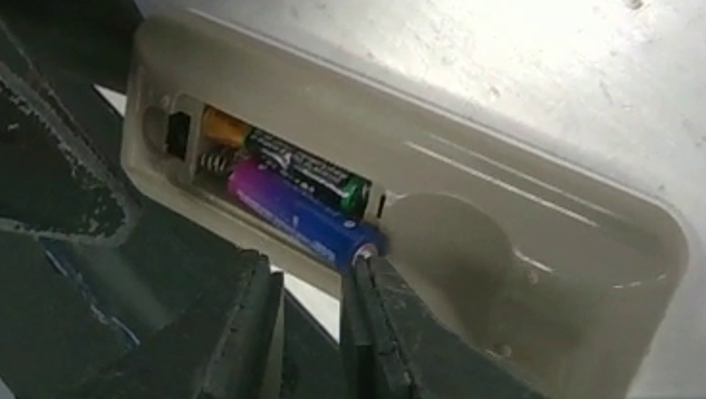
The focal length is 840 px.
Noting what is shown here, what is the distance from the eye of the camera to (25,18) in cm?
19.6

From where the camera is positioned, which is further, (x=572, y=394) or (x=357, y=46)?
(x=357, y=46)

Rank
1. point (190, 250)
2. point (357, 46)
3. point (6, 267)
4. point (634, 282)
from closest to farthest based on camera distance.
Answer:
point (634, 282) → point (357, 46) → point (190, 250) → point (6, 267)

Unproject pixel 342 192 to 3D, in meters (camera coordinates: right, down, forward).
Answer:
(-0.002, -0.002, 0.171)

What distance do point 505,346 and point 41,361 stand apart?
0.617 feet

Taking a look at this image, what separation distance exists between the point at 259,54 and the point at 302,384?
95 mm

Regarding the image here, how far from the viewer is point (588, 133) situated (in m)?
0.17

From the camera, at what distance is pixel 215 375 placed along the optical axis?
88mm

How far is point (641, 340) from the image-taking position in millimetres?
154

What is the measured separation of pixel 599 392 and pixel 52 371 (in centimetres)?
19.8

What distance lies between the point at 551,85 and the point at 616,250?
3.6 centimetres

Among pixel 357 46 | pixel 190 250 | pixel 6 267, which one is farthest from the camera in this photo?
pixel 6 267

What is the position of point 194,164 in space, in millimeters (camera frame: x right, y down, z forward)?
(-37, -8, 194)

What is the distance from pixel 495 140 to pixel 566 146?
0.056ft

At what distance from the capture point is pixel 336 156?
6.66 inches

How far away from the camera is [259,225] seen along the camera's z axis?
0.619 ft

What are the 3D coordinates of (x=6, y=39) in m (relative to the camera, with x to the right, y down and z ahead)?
(-0.061, -0.028, 0.142)

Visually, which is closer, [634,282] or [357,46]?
[634,282]

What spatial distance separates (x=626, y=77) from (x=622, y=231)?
0.097 feet

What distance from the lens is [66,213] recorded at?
0.560ft

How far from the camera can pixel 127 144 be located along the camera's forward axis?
20.3cm

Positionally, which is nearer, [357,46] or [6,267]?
[357,46]

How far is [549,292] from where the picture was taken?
0.15 meters
